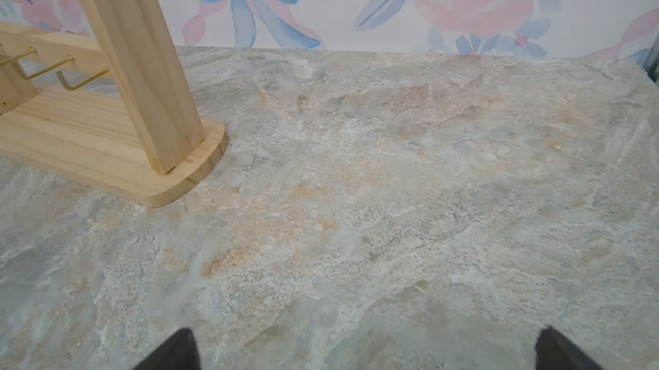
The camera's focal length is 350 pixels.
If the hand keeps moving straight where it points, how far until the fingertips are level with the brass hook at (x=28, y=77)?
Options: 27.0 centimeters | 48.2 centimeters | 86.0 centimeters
27.0 centimeters
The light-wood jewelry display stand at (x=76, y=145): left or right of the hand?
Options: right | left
left
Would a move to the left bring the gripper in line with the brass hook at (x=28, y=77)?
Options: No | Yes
Yes
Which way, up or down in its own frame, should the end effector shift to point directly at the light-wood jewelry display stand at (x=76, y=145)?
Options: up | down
down
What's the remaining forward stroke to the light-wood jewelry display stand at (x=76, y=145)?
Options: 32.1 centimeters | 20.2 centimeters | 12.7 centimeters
20.2 centimeters
